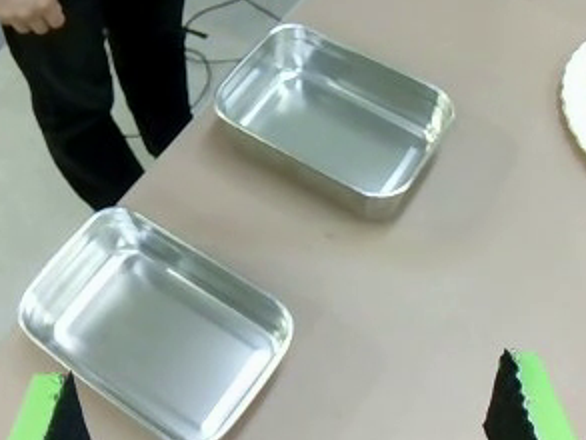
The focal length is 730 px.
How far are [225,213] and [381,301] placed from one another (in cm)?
15.0

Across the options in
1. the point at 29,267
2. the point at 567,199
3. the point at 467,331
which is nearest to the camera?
the point at 467,331

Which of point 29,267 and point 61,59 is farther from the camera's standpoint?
point 29,267

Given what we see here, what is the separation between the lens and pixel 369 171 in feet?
2.038

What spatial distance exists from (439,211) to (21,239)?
50.32 inches

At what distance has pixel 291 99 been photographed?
65.5 centimetres

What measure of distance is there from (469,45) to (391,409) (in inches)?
14.80

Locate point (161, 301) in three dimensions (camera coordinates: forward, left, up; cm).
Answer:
(56.4, 10.3, -6.4)

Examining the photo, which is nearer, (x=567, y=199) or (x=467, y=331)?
(x=467, y=331)

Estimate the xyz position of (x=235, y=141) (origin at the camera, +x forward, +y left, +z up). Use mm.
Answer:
(625, 50, 68)

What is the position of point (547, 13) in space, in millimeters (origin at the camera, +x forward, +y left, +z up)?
(728, -276, 219)

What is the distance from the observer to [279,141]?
2.085 ft

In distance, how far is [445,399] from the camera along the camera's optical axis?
0.532 meters

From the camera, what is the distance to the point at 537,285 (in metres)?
0.577

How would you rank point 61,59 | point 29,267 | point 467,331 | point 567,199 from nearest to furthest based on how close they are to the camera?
point 467,331, point 567,199, point 61,59, point 29,267

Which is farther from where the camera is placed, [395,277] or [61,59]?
[61,59]

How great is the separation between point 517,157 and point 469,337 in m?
0.181

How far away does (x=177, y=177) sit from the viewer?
2.059ft

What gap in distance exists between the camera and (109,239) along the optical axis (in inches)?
21.74

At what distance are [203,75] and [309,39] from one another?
126.1 centimetres

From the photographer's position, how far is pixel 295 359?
0.549 meters

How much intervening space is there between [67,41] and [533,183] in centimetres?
71.7

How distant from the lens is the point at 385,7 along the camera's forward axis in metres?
0.729
